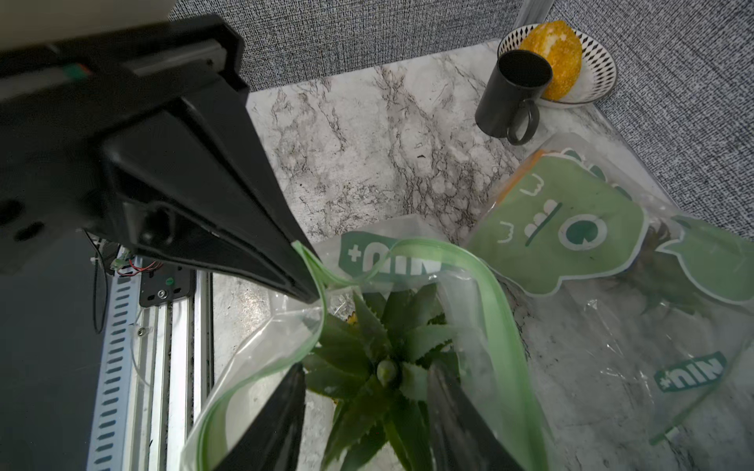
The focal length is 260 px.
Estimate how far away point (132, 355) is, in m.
0.340
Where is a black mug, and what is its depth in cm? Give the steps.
Location: (522, 72)
Edge pixels: (486, 84), (535, 103)
Span in the image = √((535 − 486)² + (103 − 84)²) = 53 px
Actual span ≈ 7.9 cm
Depth = focal length × actual span ÷ span in the image = 260 × 7.9 ÷ 53 = 38.8 cm
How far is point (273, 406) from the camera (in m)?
0.069
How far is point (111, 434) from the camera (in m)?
0.312
